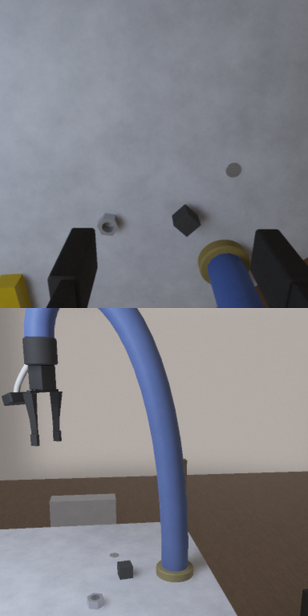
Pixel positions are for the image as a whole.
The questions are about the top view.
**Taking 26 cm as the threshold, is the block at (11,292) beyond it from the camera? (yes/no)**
Yes

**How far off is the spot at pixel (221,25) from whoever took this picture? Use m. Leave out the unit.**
0.362

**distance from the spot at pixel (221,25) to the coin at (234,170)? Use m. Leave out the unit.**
0.214

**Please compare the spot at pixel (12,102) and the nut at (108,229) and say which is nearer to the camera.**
spot at pixel (12,102)

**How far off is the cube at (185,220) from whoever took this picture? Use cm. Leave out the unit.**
42.3

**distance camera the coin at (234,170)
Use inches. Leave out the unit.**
16.9

